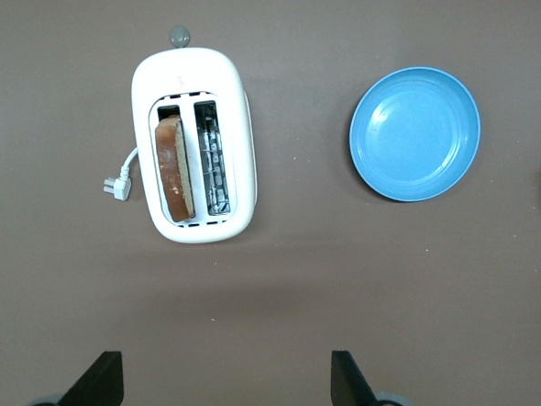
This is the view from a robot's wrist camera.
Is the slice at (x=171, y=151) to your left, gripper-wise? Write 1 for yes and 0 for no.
1
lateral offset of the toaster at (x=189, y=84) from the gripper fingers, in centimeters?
Left: 5.8 centimeters.
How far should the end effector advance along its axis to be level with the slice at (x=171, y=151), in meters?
Approx. 0.182 meters.
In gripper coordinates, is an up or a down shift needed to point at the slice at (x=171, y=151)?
Up.
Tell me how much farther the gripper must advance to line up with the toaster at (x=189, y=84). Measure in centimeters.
Approx. 24.4 centimeters.
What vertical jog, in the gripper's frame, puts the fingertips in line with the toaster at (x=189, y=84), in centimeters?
Up: 19.5 centimeters.
